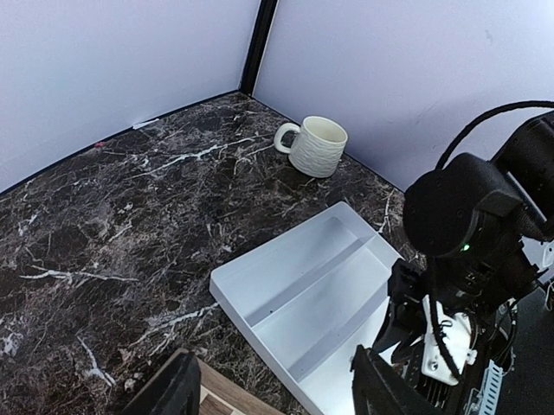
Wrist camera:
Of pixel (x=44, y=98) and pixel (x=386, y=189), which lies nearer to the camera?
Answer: pixel (x=44, y=98)
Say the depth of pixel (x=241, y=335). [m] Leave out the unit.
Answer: 0.330
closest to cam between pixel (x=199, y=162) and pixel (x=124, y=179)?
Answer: pixel (x=124, y=179)
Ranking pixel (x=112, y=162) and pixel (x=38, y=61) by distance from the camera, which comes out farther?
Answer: pixel (x=112, y=162)
